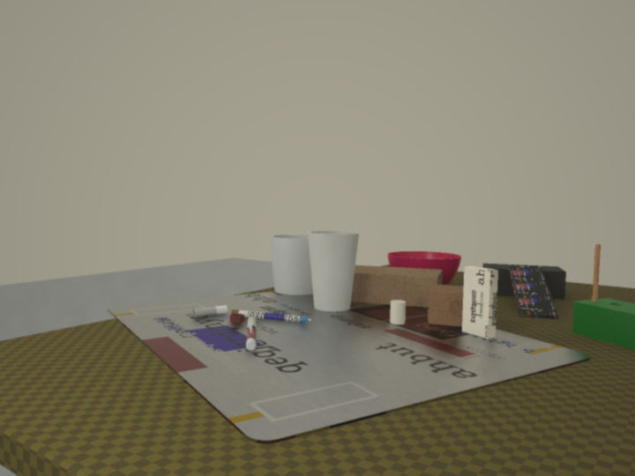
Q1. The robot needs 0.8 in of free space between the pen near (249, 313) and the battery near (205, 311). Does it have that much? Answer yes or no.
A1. no

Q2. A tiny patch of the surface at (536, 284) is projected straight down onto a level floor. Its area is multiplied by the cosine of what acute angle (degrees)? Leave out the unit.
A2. 16

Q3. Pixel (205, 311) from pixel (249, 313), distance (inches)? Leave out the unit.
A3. 2.3

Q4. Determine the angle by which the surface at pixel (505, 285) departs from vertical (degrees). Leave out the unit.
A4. 0

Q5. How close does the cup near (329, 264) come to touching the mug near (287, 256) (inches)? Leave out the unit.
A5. 2.5

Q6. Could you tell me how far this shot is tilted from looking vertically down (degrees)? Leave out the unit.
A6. 86

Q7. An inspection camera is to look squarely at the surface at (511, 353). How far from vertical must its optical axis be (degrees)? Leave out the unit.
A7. 0

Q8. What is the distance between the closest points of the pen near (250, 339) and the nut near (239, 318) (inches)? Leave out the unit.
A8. 0.3

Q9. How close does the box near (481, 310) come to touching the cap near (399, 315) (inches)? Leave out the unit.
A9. 2.8

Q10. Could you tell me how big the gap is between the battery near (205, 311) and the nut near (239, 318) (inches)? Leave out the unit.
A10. 1.4

